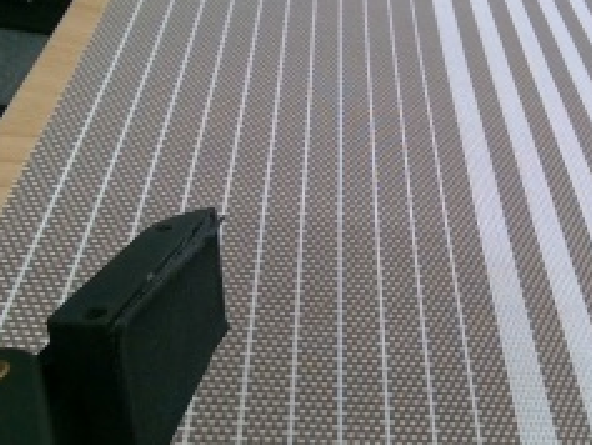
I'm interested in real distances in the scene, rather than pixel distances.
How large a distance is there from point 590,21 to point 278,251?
0.246 metres

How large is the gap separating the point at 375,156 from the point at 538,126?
8.2 centimetres

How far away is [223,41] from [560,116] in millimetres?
155

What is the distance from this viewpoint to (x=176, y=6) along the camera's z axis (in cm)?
25.1

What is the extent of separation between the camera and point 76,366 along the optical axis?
2.68 inches

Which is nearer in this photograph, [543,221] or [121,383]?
[121,383]

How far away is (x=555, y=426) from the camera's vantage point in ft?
0.479

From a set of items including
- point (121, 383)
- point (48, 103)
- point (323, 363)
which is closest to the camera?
point (121, 383)

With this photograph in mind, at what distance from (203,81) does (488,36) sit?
14.8 cm

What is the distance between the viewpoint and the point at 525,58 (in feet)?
0.847

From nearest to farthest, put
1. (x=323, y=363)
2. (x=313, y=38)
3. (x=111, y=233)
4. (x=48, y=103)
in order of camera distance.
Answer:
1. (x=323, y=363)
2. (x=111, y=233)
3. (x=48, y=103)
4. (x=313, y=38)

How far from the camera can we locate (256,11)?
25.6 cm

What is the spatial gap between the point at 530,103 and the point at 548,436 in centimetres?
15.3

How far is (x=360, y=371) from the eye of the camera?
0.501ft

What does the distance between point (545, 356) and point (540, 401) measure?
15mm

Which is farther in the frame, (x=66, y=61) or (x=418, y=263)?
(x=66, y=61)

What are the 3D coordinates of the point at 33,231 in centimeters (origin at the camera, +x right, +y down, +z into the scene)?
(-7.7, 0.2, 17.4)

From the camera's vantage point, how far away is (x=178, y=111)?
210 millimetres

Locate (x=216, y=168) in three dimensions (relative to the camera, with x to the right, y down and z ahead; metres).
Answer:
(-0.027, -0.019, 0.194)

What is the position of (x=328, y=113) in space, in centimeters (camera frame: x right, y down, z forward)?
(1.4, -4.4, 21.7)

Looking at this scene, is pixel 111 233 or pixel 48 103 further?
pixel 48 103

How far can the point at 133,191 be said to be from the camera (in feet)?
0.610

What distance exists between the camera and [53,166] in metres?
0.190
